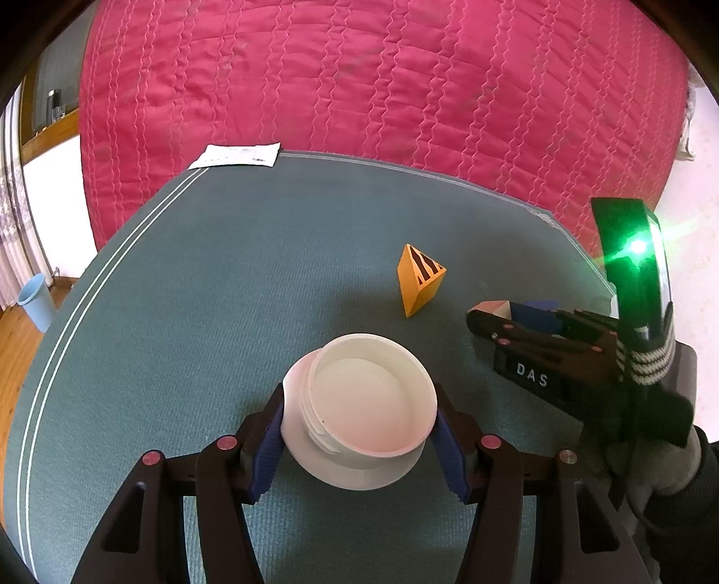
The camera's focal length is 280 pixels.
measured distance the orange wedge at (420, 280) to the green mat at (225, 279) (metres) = 0.15
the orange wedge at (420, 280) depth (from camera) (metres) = 0.19
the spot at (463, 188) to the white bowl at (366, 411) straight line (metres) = 0.49
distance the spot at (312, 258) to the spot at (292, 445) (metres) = 0.17
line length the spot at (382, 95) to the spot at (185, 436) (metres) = 0.55
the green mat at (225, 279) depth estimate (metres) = 0.20
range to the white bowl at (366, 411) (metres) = 0.09
